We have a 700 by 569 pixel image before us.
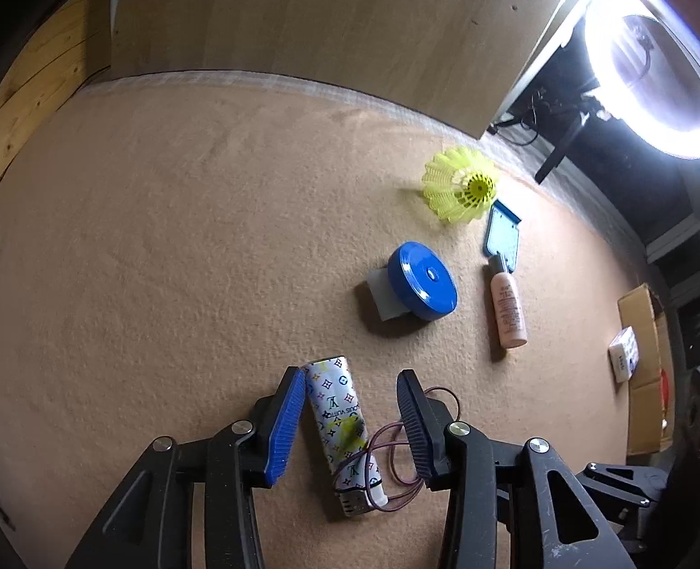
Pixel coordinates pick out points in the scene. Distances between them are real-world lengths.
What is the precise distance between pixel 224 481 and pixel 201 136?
9.32 inches

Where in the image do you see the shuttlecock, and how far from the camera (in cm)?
(462, 186), 19.3 cm

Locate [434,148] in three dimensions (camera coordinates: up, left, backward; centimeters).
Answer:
(14.6, -8.9, -26.1)

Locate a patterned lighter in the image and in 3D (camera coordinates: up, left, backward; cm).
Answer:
[337, 414], at (-6.1, 0.6, -12.2)

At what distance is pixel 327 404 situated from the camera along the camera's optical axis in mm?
123

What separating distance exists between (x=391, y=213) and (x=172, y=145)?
0.188m

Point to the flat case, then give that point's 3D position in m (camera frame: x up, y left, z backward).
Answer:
(502, 238), at (0.044, -0.141, -0.226)

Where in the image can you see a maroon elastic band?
[397,450]

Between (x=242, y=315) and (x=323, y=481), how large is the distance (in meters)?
0.097

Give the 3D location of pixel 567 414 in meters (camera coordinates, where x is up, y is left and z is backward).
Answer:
(-0.114, -0.200, -0.174)

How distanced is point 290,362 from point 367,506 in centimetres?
8.5

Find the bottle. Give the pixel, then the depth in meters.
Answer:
(509, 306), 0.177 meters

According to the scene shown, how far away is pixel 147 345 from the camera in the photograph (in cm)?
11.5

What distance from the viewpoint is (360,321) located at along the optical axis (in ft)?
0.513

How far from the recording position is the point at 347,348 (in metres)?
0.148

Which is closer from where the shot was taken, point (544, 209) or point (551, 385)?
point (551, 385)

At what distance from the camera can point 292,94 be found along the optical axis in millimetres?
240

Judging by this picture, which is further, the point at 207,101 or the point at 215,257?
the point at 207,101

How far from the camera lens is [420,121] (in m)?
0.286

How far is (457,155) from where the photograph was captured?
0.192 meters

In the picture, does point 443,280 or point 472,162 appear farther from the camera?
point 472,162

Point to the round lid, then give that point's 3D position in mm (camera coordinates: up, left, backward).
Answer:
(424,286), at (-1, -42, -153)

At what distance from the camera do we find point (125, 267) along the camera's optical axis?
0.126 m
